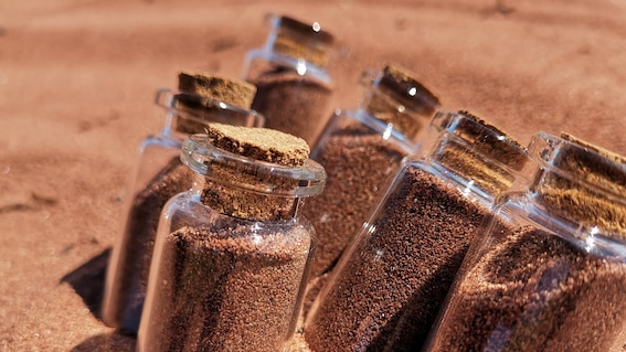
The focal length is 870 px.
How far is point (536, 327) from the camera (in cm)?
11.5
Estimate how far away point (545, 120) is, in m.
0.206
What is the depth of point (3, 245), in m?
0.193
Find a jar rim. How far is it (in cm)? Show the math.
Position in the image: (205, 105)
Edges: (155, 97), (263, 120)
Apparent size = √((263 − 155)² + (120 − 97)²) = 110 px
True size ≈ 2.0 cm
Depth = focal length × true size ÷ apparent size = 870 × 2.0 ÷ 110 = 15.8 cm
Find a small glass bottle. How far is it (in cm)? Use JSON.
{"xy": [223, 284], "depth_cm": 12.1}
